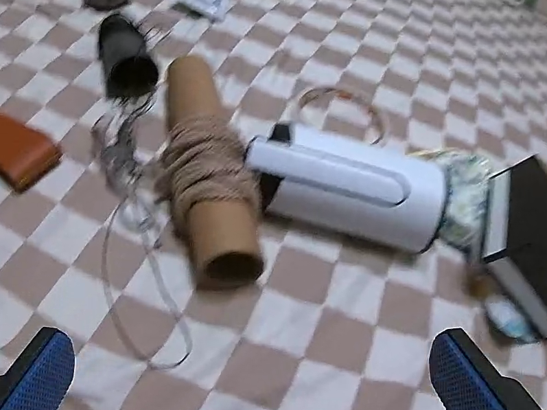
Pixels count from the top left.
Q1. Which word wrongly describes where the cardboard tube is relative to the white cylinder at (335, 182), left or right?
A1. right

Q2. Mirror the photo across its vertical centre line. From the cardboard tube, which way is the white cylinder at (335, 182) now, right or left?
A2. left

